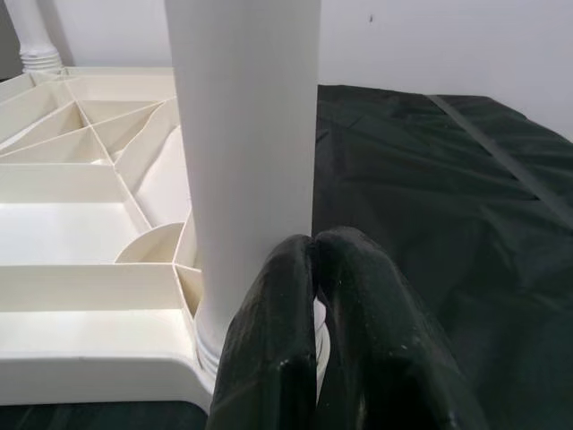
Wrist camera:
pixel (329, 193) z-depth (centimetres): 31.3
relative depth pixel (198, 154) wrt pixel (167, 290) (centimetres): -7.2
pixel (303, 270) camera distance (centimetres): 7.3
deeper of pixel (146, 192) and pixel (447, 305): pixel (146, 192)
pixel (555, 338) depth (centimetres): 18.9
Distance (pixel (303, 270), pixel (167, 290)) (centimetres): 11.0
